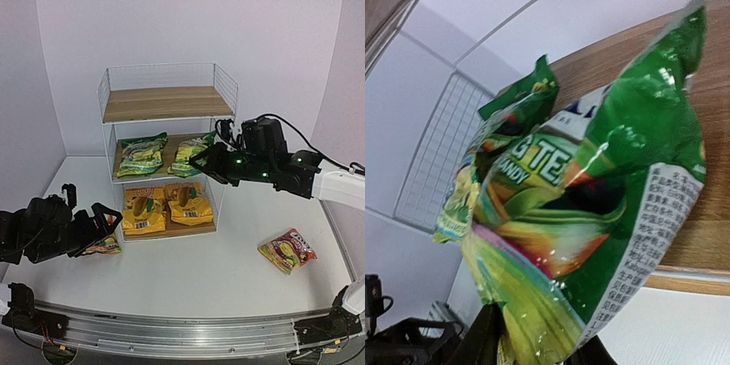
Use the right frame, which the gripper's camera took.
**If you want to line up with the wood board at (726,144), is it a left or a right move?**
Right.

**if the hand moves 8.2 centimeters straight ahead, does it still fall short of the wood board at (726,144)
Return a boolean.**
false

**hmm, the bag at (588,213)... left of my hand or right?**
Easy: right.

